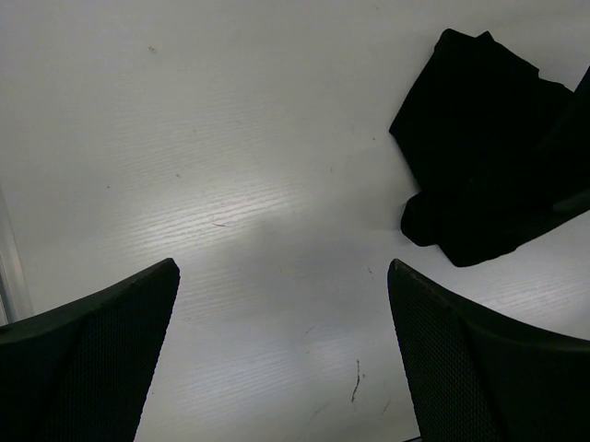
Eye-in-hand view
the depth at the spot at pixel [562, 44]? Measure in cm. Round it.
36
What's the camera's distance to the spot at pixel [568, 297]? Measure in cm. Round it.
36
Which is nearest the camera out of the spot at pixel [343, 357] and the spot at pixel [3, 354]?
spot at pixel [3, 354]
